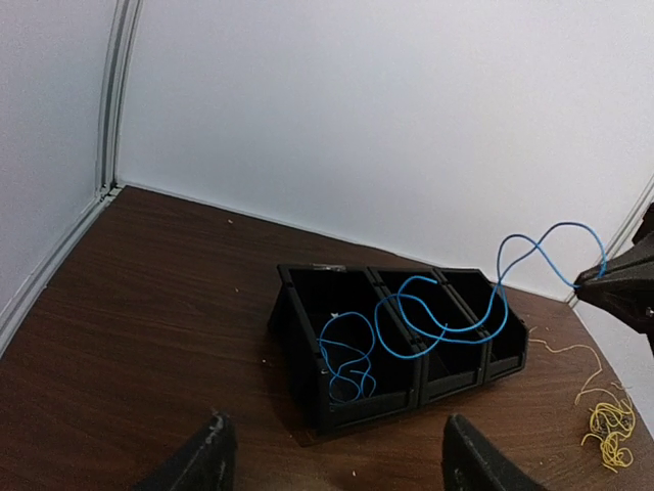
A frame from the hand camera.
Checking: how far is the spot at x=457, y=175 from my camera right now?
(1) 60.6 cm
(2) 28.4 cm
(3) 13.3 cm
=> 1
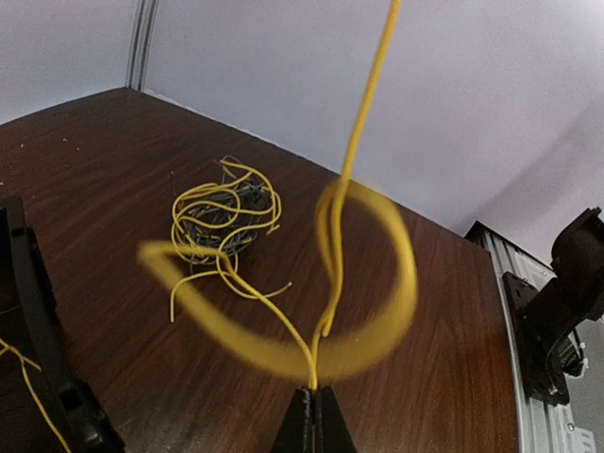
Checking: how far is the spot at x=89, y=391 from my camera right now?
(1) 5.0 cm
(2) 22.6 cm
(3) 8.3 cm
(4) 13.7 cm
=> 3
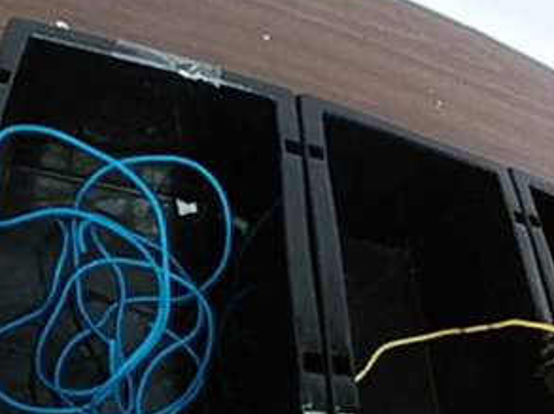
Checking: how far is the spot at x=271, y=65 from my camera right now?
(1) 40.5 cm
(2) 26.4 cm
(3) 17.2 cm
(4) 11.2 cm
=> 1
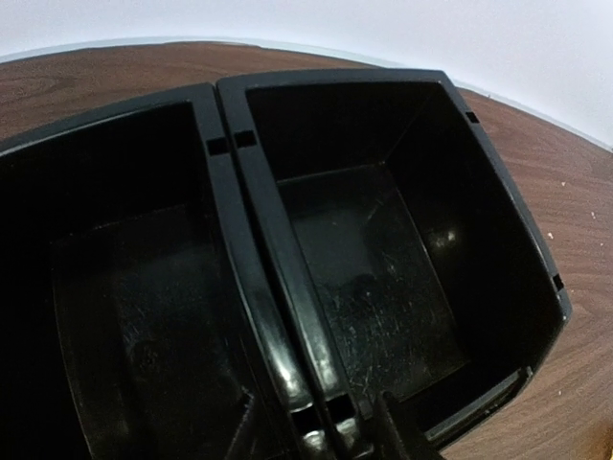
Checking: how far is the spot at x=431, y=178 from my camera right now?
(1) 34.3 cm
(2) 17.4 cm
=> 2
